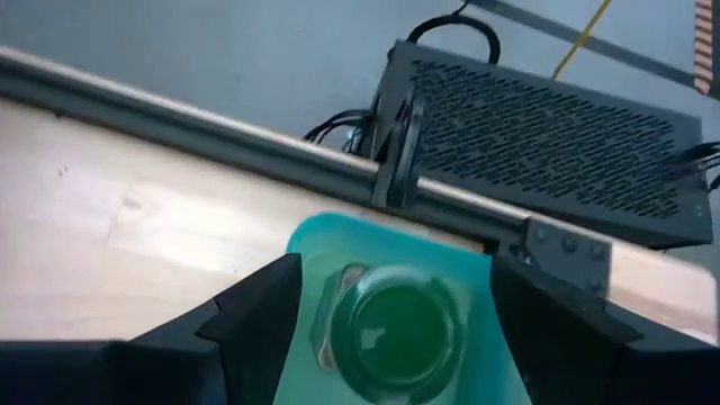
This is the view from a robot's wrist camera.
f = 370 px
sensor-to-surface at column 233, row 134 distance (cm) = 21.6
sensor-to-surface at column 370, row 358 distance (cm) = 11.3
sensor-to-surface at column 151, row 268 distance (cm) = 20.4
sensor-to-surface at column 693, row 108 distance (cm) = 150.2
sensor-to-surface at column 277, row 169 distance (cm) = 21.6
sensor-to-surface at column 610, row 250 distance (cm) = 23.3
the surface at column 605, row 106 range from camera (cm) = 64.9
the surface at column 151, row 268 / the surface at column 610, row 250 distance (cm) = 28.2
